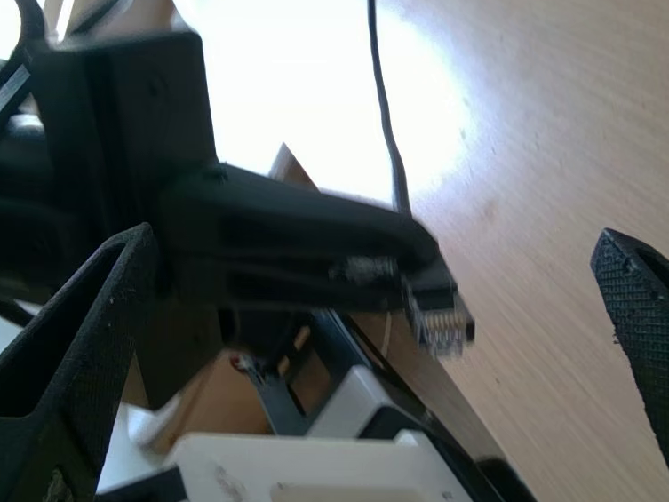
> Which of the two, the point at (240, 450) or the point at (242, 237), is further from the camera?
The point at (240, 450).
> Identify whichever of the point at (118, 219) and the point at (501, 95) lies farther from the camera.
The point at (501, 95).
> Quick check: how far is the floor at (648, 119) from the point at (501, 95)? Round it.
13cm.
> So which is further, the floor at (648, 119) or the point at (215, 266)?
The floor at (648, 119).
> In this image, is the point at (175, 255) over 9cm away from the camera? True or false?
True.
> Measure the straight-line distance from the point at (118, 219) to the point at (242, 237). Round it.
4cm.
